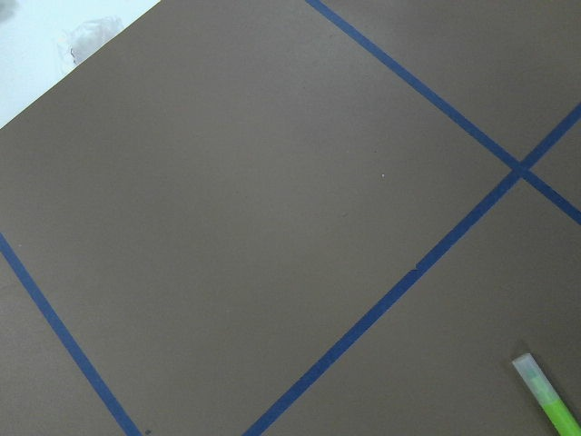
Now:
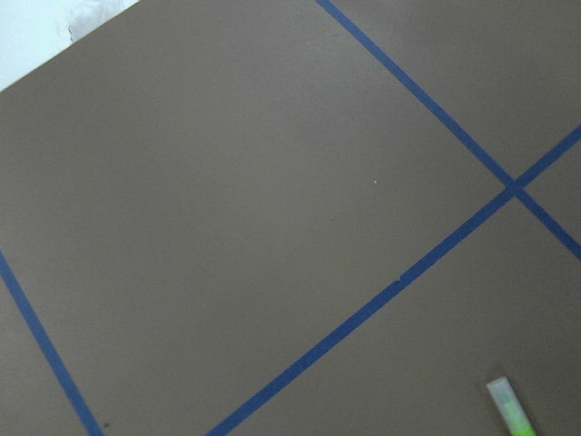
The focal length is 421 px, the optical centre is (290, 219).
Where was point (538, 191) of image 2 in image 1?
[544, 170]
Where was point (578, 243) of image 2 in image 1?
out of view
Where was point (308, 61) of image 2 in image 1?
[307, 65]
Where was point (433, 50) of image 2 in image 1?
[428, 42]
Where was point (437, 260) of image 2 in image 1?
[451, 246]
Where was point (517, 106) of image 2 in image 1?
[516, 89]
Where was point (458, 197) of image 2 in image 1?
[466, 183]
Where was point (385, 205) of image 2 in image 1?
[396, 198]
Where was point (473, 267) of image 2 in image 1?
[487, 250]
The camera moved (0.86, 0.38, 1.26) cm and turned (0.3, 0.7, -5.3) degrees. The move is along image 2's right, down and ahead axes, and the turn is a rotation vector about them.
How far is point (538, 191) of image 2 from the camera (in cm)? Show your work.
Match in image 1: (544, 170)
Lens distortion: small
With the camera's turn undone = (544, 170) rotated by (-0.3, -0.7, 5.3) degrees = (540, 196)
Disparity in y = 196 − 191 = 5 px, too small to triangulate
Depth by eye ≈ 36.3 cm
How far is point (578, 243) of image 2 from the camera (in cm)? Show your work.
Match in image 1: out of view, so can't triangulate
Depth by eye ≈ 35.1 cm
